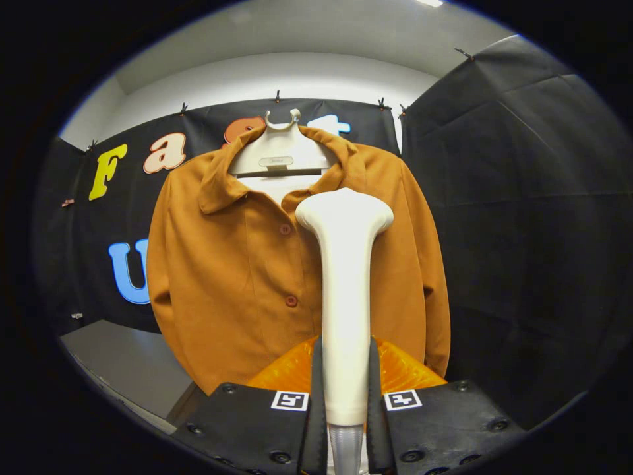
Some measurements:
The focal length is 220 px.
Query: Which one is more in the foreground, the spot at pixel [211, 140] or the rust-orange buttoned shirt at [231, 264]?
Result: The nearer one is the rust-orange buttoned shirt at [231, 264].
Query: Depth reading at the spot at pixel [425, 266] (inches)?
Result: It's roughly 10.9 inches from the lens.
Query: how far the spot at pixel [425, 266] from the rust-orange buttoned shirt at [231, 264]
Use inches.
Result: I get 10.4 inches.
Query: how far away is the spot at pixel [452, 99] from the camera in this shot
Use inches.
Result: Its depth is about 22.3 inches.
